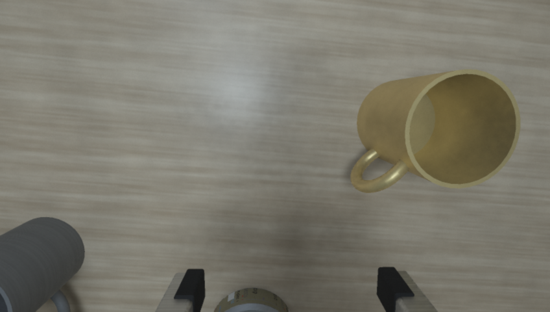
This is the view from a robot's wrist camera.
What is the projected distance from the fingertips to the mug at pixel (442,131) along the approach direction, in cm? 15.5
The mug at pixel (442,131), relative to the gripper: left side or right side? right
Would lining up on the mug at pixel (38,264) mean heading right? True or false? False.
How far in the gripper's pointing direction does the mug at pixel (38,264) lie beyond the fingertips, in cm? 9.7
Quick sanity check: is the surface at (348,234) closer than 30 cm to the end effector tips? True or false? True.
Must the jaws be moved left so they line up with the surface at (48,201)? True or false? True.
